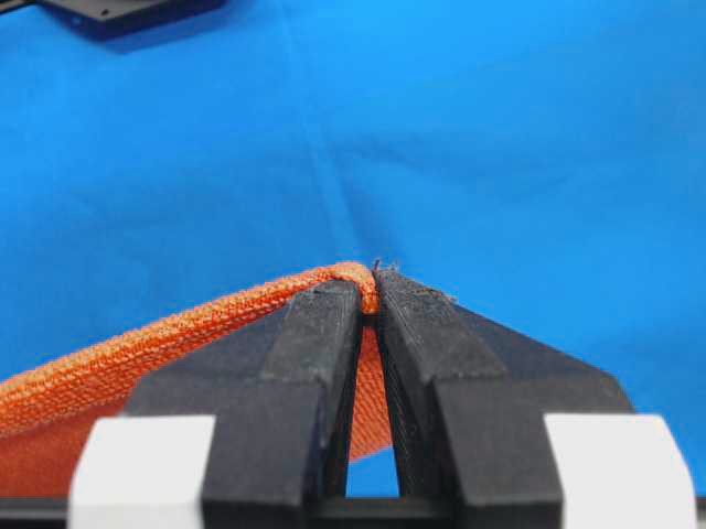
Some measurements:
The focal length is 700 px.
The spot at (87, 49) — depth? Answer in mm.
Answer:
461 millimeters
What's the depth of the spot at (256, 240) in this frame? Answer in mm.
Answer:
375 millimeters
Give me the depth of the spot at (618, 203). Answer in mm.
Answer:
352 millimeters
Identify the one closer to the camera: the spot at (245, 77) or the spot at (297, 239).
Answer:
The spot at (297, 239)
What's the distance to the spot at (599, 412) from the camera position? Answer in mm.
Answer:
86 millimeters
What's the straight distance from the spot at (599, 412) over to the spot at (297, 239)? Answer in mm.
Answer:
292 millimeters
